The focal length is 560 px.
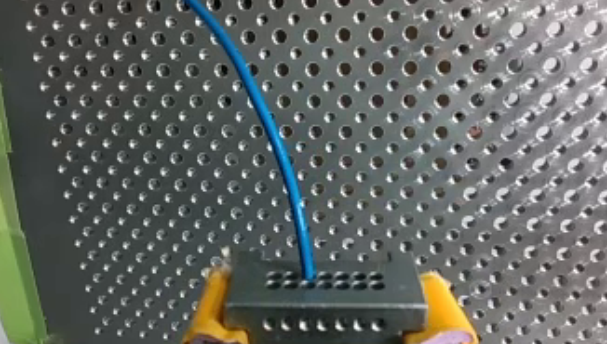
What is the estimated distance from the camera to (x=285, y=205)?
389mm

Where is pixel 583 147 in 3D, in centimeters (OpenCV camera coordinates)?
(16.8, -1.4, 33.4)

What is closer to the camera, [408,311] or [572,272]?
[408,311]

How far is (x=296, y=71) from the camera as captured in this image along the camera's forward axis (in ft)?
1.17

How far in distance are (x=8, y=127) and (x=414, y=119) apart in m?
0.29

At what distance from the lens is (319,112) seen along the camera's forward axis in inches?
14.28

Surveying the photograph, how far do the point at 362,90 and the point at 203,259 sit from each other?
0.17 meters

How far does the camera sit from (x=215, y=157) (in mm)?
389

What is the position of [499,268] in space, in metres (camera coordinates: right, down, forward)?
(0.132, 0.065, 0.370)

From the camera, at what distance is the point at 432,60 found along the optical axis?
0.34 m

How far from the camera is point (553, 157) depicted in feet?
1.11

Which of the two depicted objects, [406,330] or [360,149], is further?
[360,149]

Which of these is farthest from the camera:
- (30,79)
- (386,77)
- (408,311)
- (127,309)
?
(127,309)

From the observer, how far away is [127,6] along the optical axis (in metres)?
0.37

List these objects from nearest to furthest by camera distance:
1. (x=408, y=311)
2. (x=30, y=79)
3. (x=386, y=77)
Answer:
(x=408, y=311) → (x=386, y=77) → (x=30, y=79)

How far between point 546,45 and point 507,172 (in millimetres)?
77

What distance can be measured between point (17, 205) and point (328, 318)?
399mm

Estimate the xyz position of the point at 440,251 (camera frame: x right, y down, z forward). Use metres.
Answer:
(0.093, 0.054, 0.375)

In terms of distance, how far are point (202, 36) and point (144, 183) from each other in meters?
0.12

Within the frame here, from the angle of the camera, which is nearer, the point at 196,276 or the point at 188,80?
the point at 188,80

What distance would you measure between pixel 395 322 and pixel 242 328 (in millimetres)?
30

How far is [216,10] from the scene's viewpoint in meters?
0.36

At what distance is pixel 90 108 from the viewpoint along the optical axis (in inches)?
15.65
